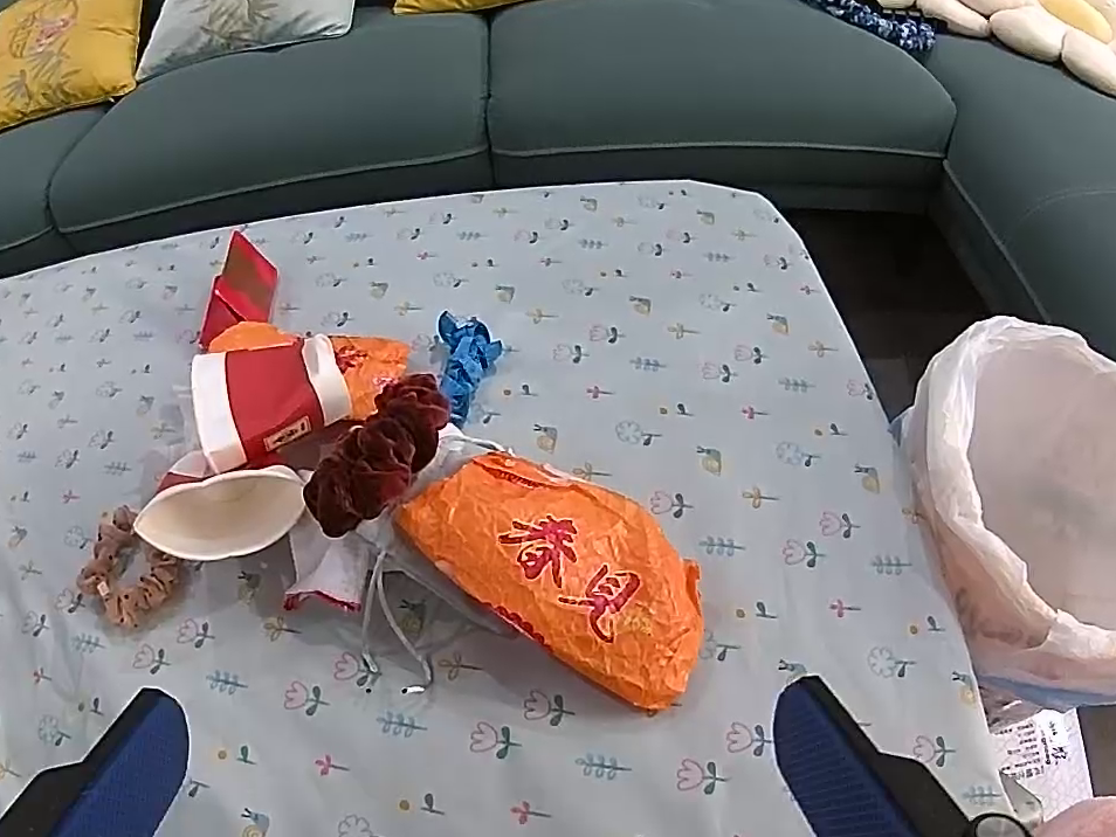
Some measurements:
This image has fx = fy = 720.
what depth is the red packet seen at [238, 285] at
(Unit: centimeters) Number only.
50.4
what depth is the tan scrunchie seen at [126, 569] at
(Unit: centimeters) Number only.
40.6
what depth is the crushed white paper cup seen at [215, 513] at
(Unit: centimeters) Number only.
34.6
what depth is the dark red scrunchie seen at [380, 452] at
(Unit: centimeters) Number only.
33.2
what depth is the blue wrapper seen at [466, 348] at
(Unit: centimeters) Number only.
45.7
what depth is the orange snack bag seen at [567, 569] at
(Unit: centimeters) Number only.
32.1
